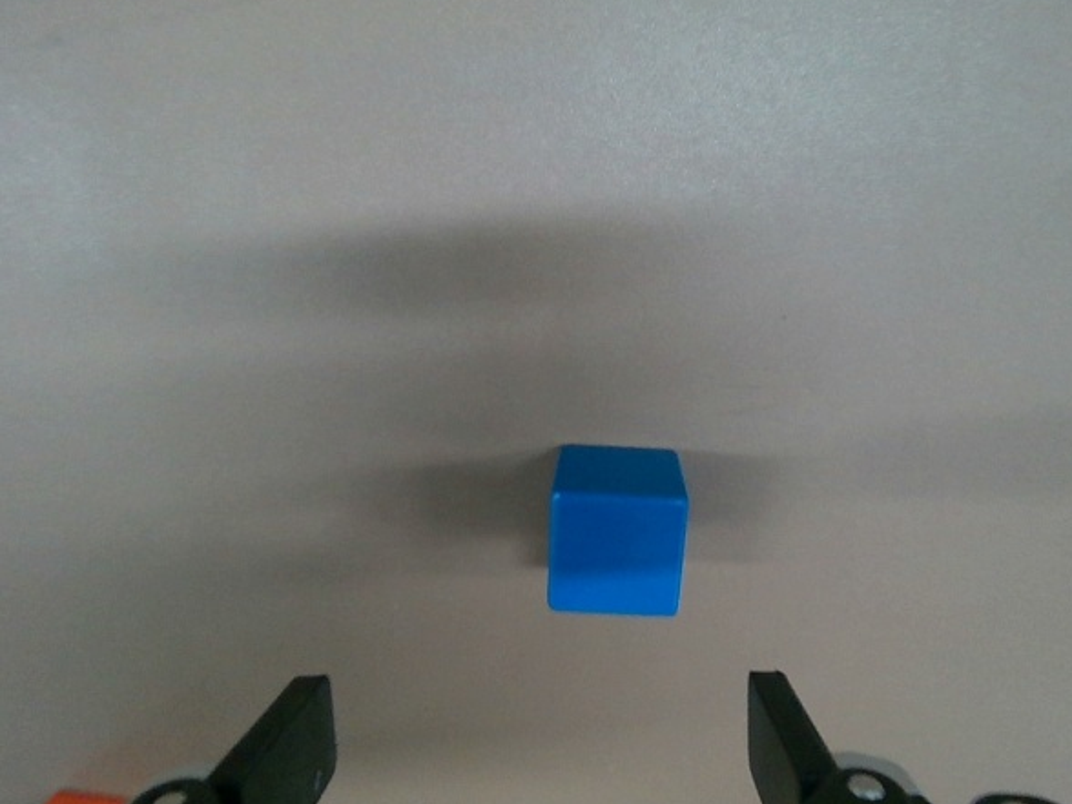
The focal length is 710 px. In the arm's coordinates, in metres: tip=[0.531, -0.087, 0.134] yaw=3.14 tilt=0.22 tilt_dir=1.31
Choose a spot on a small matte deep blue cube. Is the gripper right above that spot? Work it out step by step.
Small matte deep blue cube: pixel (617, 498)
Going straight down, the gripper lands at: (569, 507)
Gap right in the image ≈ 0.017 m
Gap up in the image ≈ 0.003 m
Image right, in the arm's axes = (cos(yaw), sin(yaw)) = (cos(3.14), sin(3.14)) = (-1.000, 0.002)
Image up, in the arm's axes = (-sin(yaw), cos(yaw)) = (-0.002, -1.000)
Move = gap right × image right + gap up × image up = 0.017 × (-1.000, 0.002) + 0.003 × (-0.002, -1.000) = (-0.017, -0.003) m
Target = tip + move = (0.531, -0.087) + (-0.017, -0.003) = (0.514, -0.090) m
Distance to move = √((-0.017)² + (-0.003)²) = 0.017 m
Lined up (within 0.02 m)? 0.017 < 0.02, so yes
